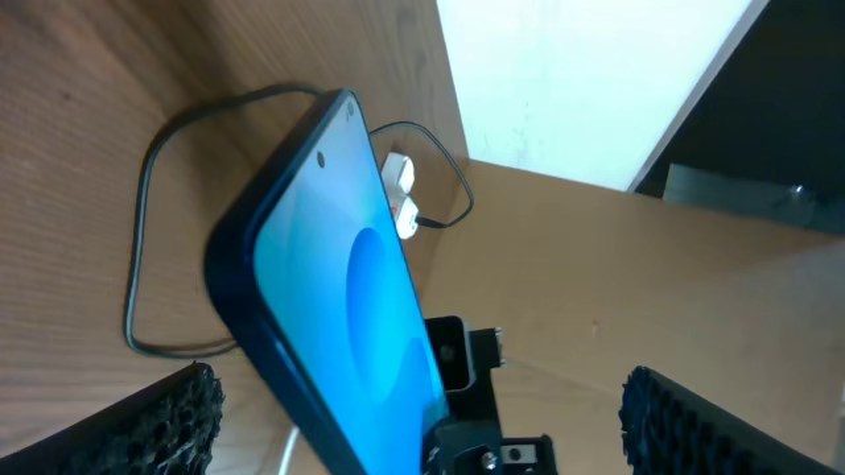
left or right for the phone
left
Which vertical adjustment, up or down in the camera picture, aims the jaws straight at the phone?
up
